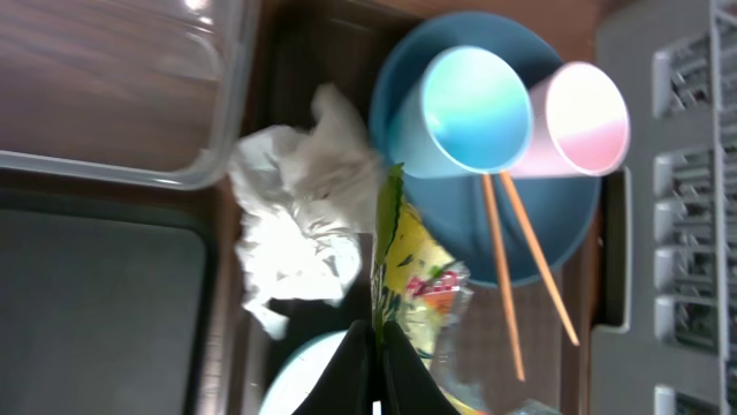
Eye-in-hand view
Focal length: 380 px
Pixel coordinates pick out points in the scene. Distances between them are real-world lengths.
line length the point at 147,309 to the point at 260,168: 11.2 centimeters
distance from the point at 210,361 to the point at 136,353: 4.3 centimeters
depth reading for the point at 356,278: 27.6 centimeters
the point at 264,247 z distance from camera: 22.7 centimeters
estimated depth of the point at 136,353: 22.5 centimeters
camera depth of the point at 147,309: 22.9 centimeters
